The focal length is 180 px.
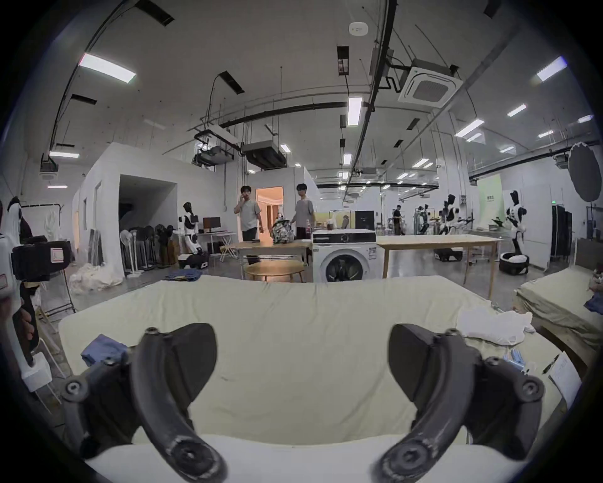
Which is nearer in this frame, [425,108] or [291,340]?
[291,340]

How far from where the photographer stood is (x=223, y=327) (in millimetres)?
596

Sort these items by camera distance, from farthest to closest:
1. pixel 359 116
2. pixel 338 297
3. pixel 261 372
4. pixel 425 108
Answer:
pixel 425 108, pixel 359 116, pixel 338 297, pixel 261 372

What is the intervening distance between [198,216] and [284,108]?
4193 mm

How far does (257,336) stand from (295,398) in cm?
28.5

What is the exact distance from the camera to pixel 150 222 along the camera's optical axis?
15.111 ft

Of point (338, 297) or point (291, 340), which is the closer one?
point (291, 340)

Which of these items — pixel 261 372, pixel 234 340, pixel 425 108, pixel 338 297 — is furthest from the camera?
pixel 425 108

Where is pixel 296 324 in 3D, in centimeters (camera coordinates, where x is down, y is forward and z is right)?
(31.9, 64.0, -2.1)

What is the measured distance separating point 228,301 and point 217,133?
4.615m

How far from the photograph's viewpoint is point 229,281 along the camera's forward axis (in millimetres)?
1147

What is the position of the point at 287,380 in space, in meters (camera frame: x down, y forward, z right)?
(0.352, 0.364, -0.035)

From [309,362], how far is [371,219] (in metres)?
7.889

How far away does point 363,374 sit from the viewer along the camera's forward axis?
0.363 meters

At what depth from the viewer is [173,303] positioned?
73.5 cm

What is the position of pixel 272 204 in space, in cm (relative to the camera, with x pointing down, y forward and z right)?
(-151.1, 705.4, -115.6)

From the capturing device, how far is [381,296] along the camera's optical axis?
820 mm

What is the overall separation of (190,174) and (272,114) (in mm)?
3268

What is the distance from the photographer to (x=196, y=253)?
3639mm

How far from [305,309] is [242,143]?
6436 millimetres

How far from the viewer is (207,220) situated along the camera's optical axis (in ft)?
17.351

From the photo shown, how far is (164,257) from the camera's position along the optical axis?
4.045m

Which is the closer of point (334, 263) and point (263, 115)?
point (334, 263)
